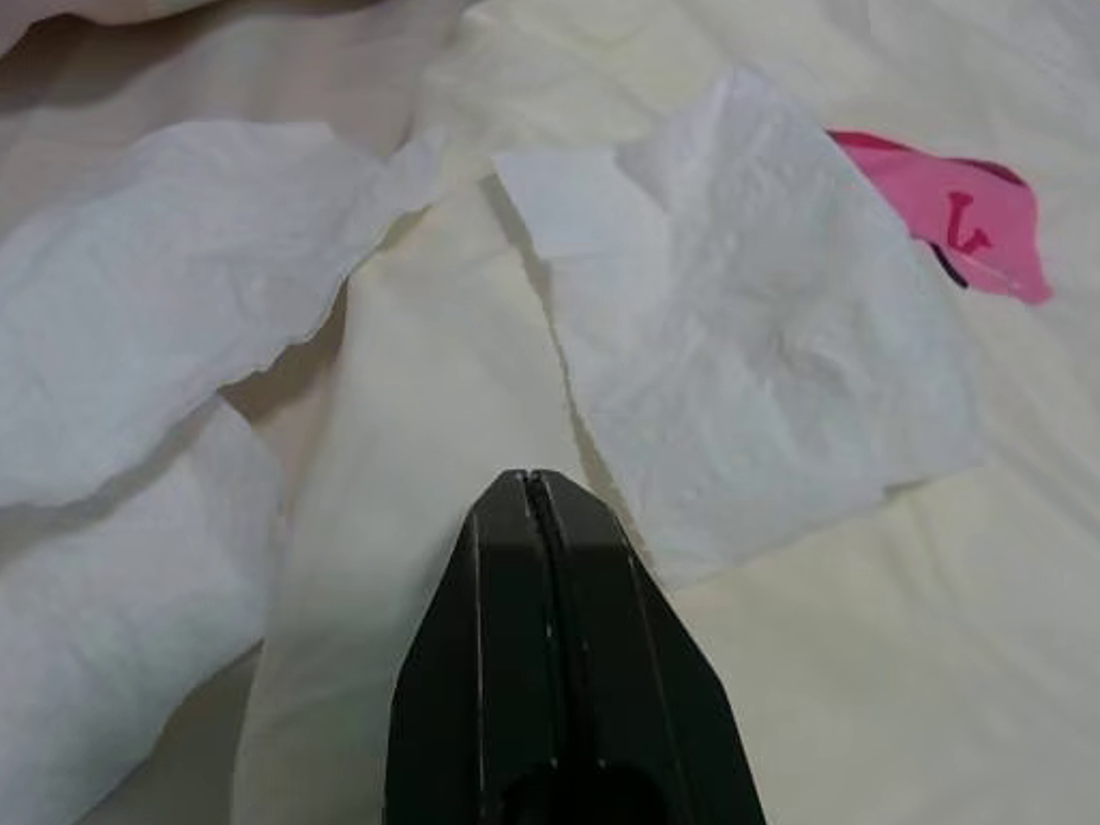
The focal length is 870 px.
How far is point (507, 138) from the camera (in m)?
0.19
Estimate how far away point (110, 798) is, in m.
0.15
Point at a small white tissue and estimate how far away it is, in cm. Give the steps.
Pixel: (764, 348)
Edge pixels: (569, 378), (909, 240)
Size in the image = √((909 - 569)² + (378 - 240)²) = 367 px
Physical size ≈ 6.4 cm
Depth = focal length × physical size / size in the image = 870 × 6.4 / 367 = 15.2 cm
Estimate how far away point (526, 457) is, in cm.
14.2
